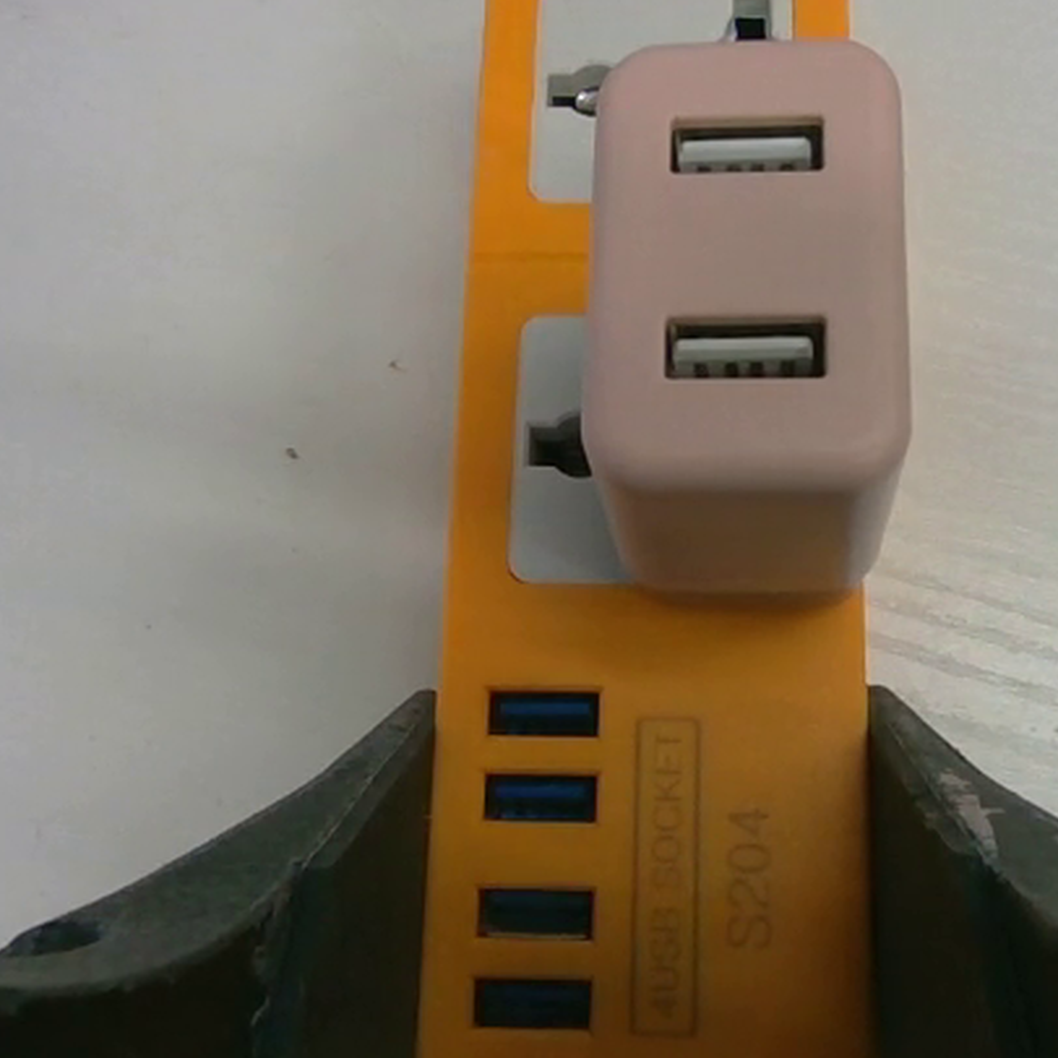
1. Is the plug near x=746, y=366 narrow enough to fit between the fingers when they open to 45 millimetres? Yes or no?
yes
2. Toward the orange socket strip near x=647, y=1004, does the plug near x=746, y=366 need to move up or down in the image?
down
